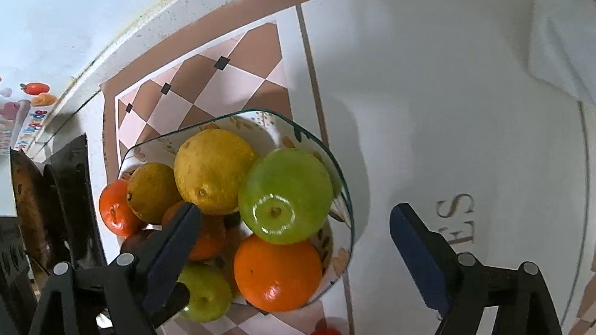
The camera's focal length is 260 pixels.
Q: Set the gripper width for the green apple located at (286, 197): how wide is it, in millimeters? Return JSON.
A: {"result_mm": 48}
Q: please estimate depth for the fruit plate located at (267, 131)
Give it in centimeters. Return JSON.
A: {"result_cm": 18.8}
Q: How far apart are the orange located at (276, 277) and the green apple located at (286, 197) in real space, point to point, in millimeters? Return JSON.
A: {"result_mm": 58}
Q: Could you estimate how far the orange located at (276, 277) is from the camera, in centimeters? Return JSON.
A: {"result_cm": 13.9}
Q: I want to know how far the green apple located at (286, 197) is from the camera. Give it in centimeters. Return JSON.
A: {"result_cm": 12.4}
